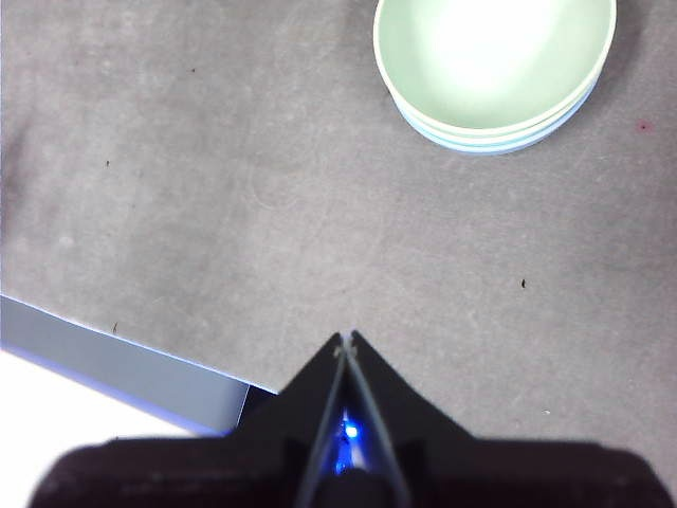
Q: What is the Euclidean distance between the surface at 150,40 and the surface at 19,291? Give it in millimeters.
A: 279
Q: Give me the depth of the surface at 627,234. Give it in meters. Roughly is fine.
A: 0.32
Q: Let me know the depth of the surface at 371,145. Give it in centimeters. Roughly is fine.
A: 38
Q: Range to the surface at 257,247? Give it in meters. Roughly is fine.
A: 0.40
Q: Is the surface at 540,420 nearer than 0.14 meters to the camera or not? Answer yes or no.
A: no
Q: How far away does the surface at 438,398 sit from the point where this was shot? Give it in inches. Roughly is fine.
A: 13
